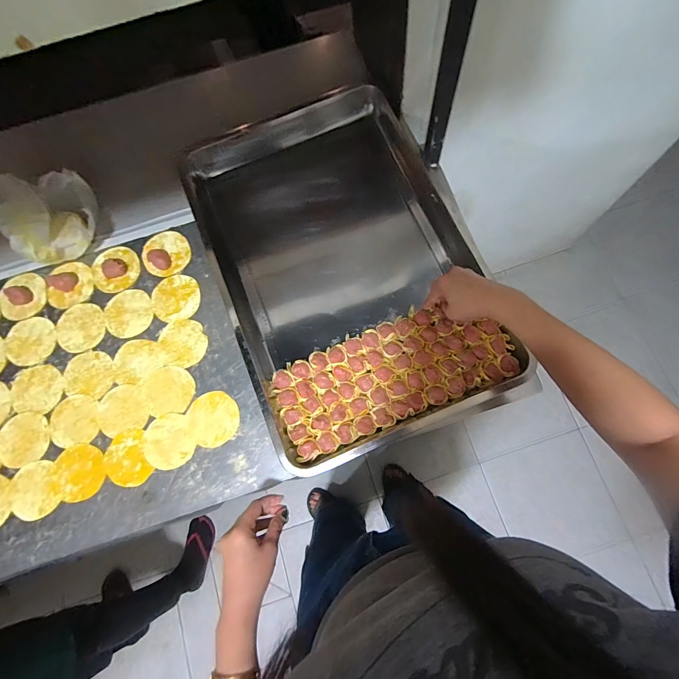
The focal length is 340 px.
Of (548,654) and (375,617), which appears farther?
(375,617)

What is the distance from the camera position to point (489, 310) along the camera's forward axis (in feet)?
1.36

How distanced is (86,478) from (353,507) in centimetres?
92.5

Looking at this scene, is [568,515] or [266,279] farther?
[568,515]

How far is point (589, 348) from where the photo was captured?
0.34 meters

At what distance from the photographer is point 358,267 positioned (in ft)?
1.99

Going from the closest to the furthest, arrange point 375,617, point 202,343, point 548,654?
point 548,654, point 375,617, point 202,343

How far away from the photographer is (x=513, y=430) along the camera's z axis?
4.033ft

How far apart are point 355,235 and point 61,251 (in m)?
0.50

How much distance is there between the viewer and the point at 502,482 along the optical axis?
1.19 metres

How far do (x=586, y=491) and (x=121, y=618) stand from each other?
1.54m

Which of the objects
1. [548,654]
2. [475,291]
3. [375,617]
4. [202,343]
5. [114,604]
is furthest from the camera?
[114,604]

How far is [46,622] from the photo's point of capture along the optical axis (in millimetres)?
783

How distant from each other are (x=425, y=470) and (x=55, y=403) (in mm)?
1075

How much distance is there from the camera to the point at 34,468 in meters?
0.55

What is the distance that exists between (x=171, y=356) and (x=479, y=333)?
494 mm

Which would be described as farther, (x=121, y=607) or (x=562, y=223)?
(x=562, y=223)

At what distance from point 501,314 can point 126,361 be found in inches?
22.83

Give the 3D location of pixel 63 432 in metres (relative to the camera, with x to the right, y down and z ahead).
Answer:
(-0.433, 0.149, 0.564)

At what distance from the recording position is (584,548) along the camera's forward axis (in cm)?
103.5

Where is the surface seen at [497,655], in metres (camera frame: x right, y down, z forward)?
(0.082, 0.162, 0.160)

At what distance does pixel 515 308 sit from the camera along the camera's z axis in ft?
1.29

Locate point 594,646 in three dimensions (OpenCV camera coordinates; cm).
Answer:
(12.4, 14.8, 14.8)
